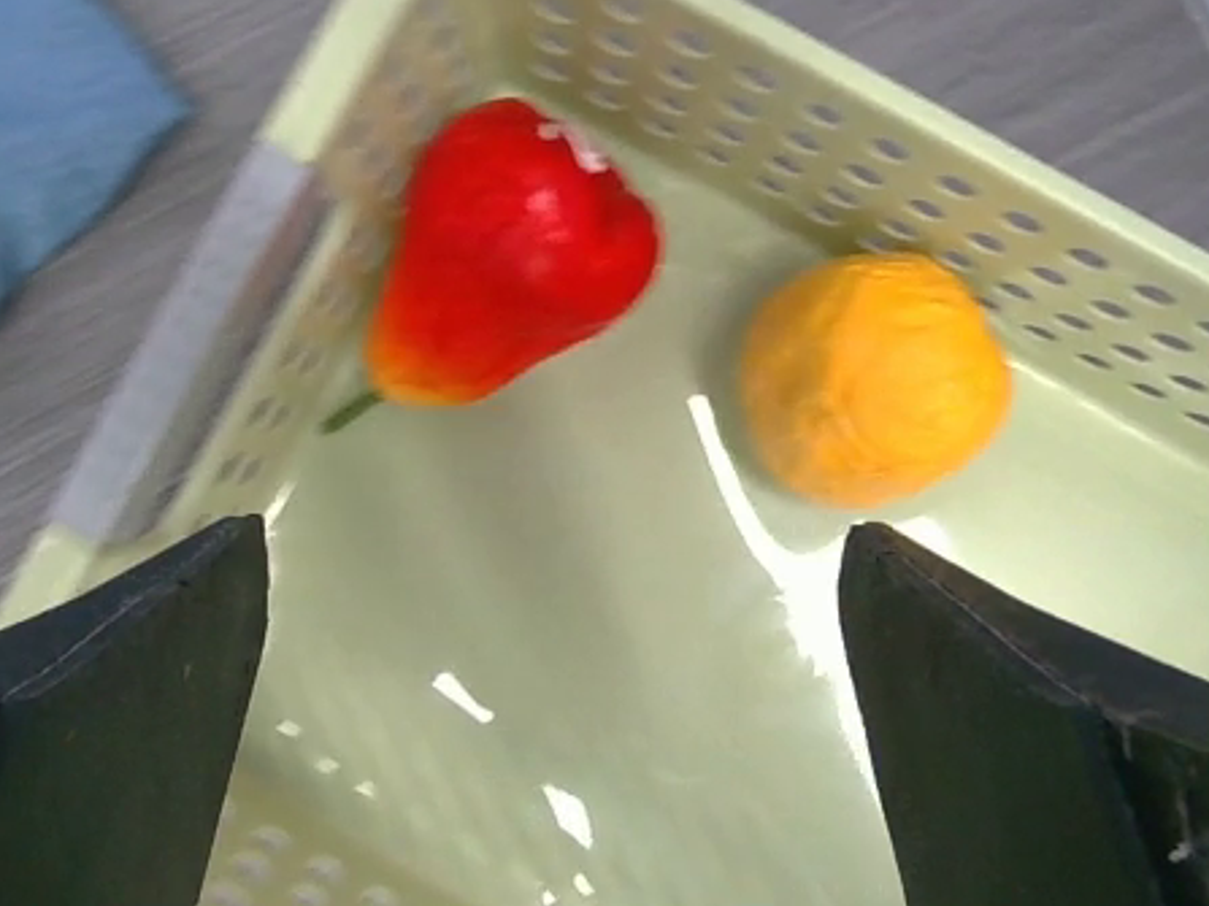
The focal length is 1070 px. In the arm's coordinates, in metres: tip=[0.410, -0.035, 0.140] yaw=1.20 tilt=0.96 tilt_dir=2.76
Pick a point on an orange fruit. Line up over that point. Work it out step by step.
Orange fruit: pixel (869, 377)
Going straight down, the gripper lands at: (554, 531)
Offset right in the image ≈ 0.065 m
Offset up in the image ≈ 0.032 m
Image right, in the arm's axes = (cos(yaw), sin(yaw)) = (cos(1.20), sin(1.20)) = (0.362, 0.932)
Image up, in the arm's axes = (-sin(yaw), cos(yaw)) = (-0.932, 0.362)
Move = offset right × image right + offset up × image up = 0.065 × (0.362, 0.932) + 0.032 × (-0.932, 0.362) = (-0.006, 0.072) m
Goal = tip + move = (0.410, -0.035) + (-0.006, 0.072) = (0.404, 0.037) m
Length of the move = √((-0.006)² + 0.072²) = 0.072 m
Lined up before the move (within 0.02 m)? 0.072 ≥ 0.02, so no
